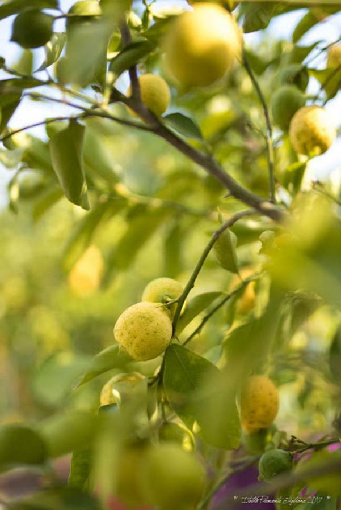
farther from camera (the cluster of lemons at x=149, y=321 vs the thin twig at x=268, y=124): the thin twig
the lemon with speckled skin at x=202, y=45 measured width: 0.051 m
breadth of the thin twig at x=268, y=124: 0.004 m
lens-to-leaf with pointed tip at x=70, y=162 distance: 0.738 m
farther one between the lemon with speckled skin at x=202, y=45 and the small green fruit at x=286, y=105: the small green fruit
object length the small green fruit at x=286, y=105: 0.042 m
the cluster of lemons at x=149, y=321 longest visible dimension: 0.070 m
